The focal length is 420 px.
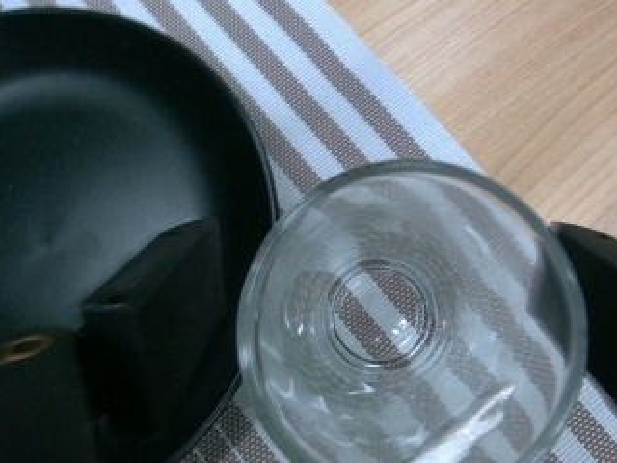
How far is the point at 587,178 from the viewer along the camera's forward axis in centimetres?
18.2

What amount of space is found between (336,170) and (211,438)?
129mm

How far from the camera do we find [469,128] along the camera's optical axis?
0.192 metres

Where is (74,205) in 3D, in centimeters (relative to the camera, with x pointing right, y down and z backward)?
(-10.6, -1.2, -19.8)

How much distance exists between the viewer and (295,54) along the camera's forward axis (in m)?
0.207

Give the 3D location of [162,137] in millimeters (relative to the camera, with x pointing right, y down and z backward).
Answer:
(-66, -43, -196)

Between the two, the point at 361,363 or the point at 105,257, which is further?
the point at 105,257

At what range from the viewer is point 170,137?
19.5cm

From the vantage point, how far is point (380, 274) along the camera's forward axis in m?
0.178

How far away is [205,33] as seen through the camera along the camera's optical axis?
0.215m

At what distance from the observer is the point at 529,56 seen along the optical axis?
0.195 meters

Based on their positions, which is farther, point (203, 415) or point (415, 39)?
point (415, 39)

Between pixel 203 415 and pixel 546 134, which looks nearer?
pixel 203 415

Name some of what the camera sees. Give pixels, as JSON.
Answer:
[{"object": "clear glass", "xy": [411, 313]}]

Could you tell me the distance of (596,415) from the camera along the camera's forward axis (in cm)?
16.5

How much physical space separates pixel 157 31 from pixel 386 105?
4.21 inches

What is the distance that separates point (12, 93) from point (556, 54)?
259 mm

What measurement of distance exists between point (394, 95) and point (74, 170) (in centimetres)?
15.3
